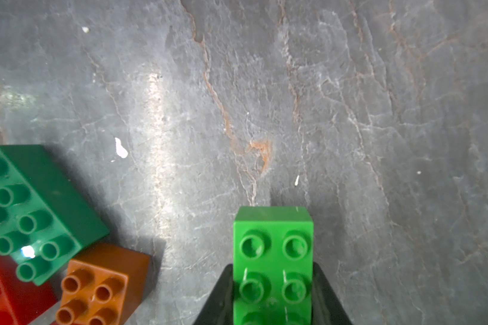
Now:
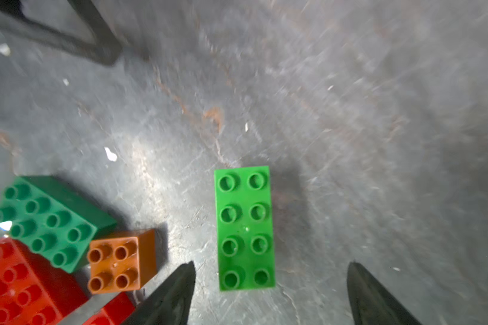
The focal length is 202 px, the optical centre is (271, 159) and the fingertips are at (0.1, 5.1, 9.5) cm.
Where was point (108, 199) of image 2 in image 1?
[105, 201]
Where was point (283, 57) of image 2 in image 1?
[376, 108]
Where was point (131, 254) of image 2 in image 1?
[115, 294]
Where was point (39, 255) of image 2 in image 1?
[6, 256]
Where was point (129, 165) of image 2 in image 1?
[140, 171]
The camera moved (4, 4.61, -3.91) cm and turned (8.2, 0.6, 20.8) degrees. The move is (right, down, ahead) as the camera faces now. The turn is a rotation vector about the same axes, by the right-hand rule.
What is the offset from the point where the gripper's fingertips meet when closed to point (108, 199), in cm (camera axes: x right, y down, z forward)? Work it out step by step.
In image 1: (105, 201)
Lens distortion: small
Without the rotation = (105, 201) rotated by (-8.2, -0.6, -20.8) degrees = (124, 294)
Parallax in y = 294 − 199 = 95 px
Pixels from centre = 294 − 159 = 135 px
Depth = (focal length × move down − pixels from centre × move ahead) ÷ parallax = (202 × 4.61 − 135 × (-3.91)) ÷ 95 = (931.22 − (-527.85)) ÷ 95 = 1459.07 ÷ 95 = 15.4 cm
Right of the camera ≈ -12.5 cm
Down from the camera ≈ 2.9 cm
From the fingertips = (right, down, depth) − fingertips = (-12.5, 2.9, 15.4) − (0.1, 5.1, 9.5) = (-12.6, -2.2, 5.9) cm
Between the fingers? no
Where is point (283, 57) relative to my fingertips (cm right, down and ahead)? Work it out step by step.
In image 1: (376, 108)
Lens distortion: small
Without the rotation = (376, 108) rotated by (-8.2, -0.6, -20.8) degrees = (351, 106)
Parallax in x = 351 − 283 = 68 px
Pixels from centre = 351 − 271 = 80 px
Depth = (focal length × move right − pixels from centre × move ahead) ÷ parallax = (202 × 4 − 80 × (-3.91)) ÷ 68 = (808 − (-312.8)) ÷ 68 = 1120.8 ÷ 68 = 16.5 cm
Right of the camera ≈ 0.9 cm
Down from the camera ≈ -7.8 cm
From the fingertips = (right, down, depth) − fingertips = (0.9, -7.8, 16.5) − (0.1, 5.1, 9.5) = (0.8, -12.9, 7.0) cm
Between the fingers? no
